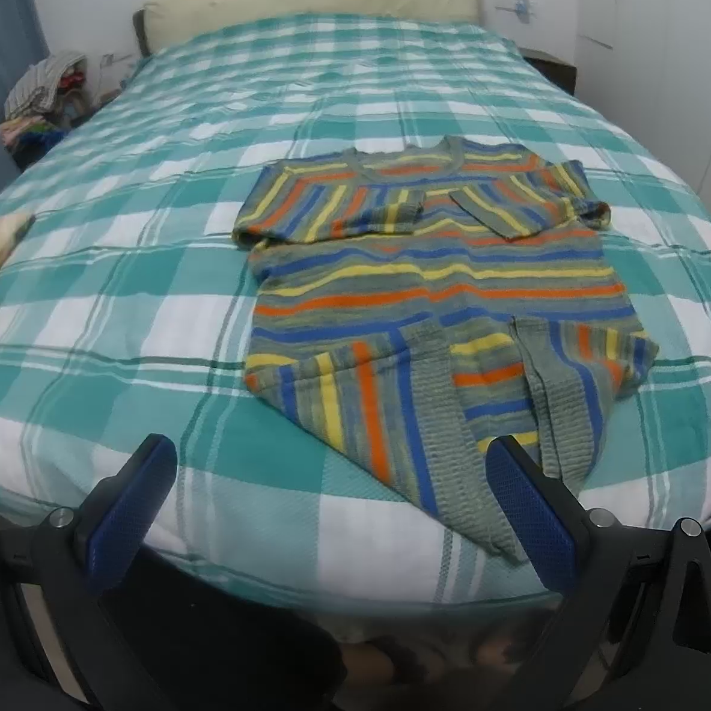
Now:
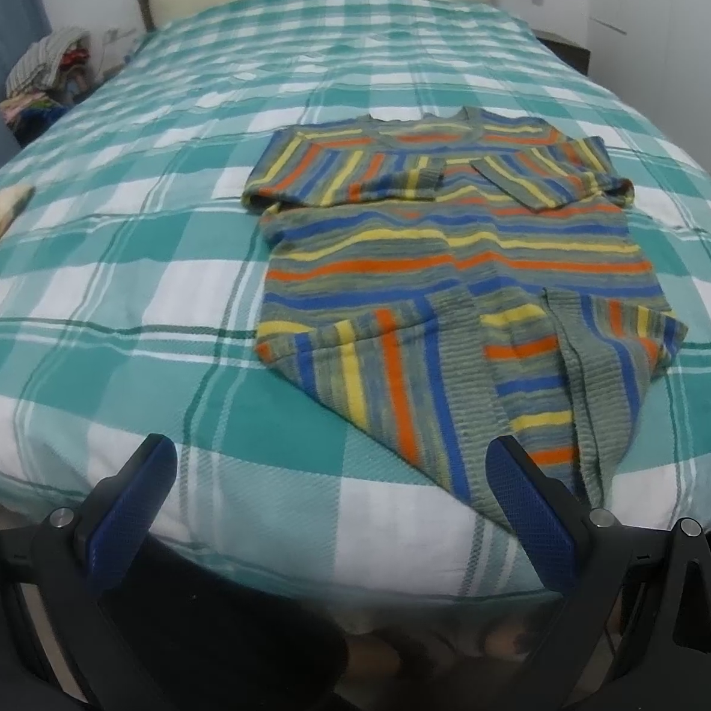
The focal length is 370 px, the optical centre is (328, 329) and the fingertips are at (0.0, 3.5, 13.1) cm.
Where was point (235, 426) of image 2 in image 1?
[227, 449]
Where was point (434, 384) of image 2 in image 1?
[406, 410]
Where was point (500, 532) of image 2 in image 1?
[468, 544]
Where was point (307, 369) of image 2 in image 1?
[290, 398]
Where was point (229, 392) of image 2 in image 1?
[221, 419]
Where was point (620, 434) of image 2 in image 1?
[583, 453]
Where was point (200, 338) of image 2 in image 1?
[194, 369]
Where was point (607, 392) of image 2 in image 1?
[571, 414]
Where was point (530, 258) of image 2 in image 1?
[503, 287]
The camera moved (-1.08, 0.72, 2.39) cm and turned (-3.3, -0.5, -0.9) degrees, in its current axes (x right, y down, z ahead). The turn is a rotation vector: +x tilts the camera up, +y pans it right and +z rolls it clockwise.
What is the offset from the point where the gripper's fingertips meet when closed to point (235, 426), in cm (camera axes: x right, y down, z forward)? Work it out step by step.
In image 1: (227, 449)
Lens distortion: small
Corrected for the turn = (227, 449) rotated by (3.3, 0.5, 0.9) degrees = (230, 424)
Parallax in x = 230 - 235 = -5 px, too small to triangulate
Estimated depth ≈ 21.0 cm
Right of the camera ≈ -5.5 cm
Down from the camera ≈ 5.7 cm
Offset = (right, down, depth) - fingertips = (-5.5, 5.7, 21.0) - (0.0, 3.5, 13.1) = (-5.5, 2.2, 7.9) cm
Between the fingers? no
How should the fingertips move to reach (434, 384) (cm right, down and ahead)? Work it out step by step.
In image 1: (406, 410)
Lens distortion: small
Corrected for the turn = (406, 410) rotated by (3.3, 0.5, 0.9) degrees = (407, 389)
Parallax in x = 407 - 434 = -27 px
Pixels from centre = 407 - 328 = 79 px
Depth = (focal length * move right - pixels from centre * move ahead) / parallax = (370 * (-1.08) - 79 * 2.39) / (-27) = (-399.6 - 188.81) / (-27) = -588.41 / (-27) = 21.8 cm
Right of the camera ≈ 6.5 cm
Down from the camera ≈ 3.3 cm
Offset = (right, down, depth) - fingertips = (6.5, 3.3, 21.8) - (0.0, 3.5, 13.1) = (6.5, -0.2, 8.7) cm
Between the fingers? no
